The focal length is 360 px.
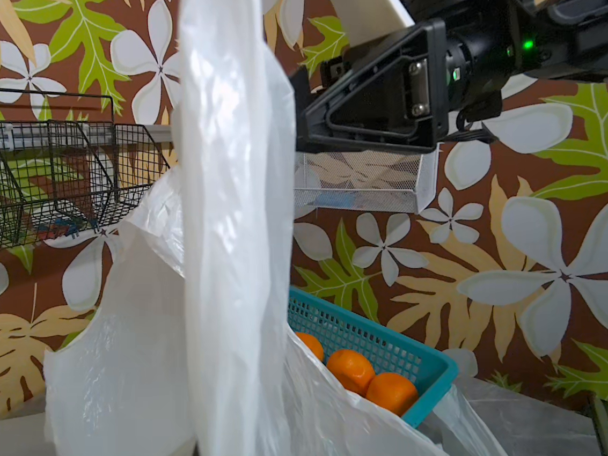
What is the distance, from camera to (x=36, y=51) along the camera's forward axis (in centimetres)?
44.8

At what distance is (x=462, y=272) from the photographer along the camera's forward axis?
74.8cm

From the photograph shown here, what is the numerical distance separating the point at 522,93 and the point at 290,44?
0.425 metres

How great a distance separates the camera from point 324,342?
679 millimetres

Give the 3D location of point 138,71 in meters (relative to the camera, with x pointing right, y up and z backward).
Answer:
(-0.304, 0.272, -0.619)

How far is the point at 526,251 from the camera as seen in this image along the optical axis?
0.699 metres

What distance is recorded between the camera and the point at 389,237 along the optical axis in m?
0.791

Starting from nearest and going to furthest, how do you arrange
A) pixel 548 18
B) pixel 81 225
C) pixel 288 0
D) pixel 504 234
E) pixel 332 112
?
1. pixel 332 112
2. pixel 548 18
3. pixel 81 225
4. pixel 504 234
5. pixel 288 0

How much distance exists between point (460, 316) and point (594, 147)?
31.9 cm

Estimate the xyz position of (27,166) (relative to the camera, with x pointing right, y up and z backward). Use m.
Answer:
(-0.402, 0.087, -0.452)

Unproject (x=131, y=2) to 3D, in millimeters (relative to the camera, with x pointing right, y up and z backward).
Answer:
(-299, 369, -586)

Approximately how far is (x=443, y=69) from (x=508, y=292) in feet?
1.964

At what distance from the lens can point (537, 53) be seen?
0.945 feet

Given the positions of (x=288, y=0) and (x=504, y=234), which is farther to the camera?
(x=288, y=0)

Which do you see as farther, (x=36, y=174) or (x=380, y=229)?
(x=380, y=229)

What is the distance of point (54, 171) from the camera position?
1.609ft

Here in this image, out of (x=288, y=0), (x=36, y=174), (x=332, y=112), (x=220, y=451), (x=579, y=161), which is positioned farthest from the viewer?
(x=288, y=0)

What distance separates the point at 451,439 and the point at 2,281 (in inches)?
25.34

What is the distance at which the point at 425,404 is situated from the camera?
46.2 centimetres

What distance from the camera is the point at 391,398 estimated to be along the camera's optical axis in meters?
0.519

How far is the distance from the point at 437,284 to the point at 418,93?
604 millimetres

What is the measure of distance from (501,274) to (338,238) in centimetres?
29.1

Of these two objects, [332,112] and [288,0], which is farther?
[288,0]
